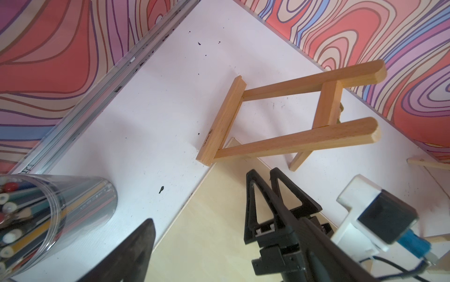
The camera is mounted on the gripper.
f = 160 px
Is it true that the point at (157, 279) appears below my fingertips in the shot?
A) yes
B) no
A
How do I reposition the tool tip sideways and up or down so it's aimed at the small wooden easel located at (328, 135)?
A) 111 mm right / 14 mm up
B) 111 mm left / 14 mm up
A
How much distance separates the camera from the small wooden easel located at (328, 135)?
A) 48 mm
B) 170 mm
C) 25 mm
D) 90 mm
B
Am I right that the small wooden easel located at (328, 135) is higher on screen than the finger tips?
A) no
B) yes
B
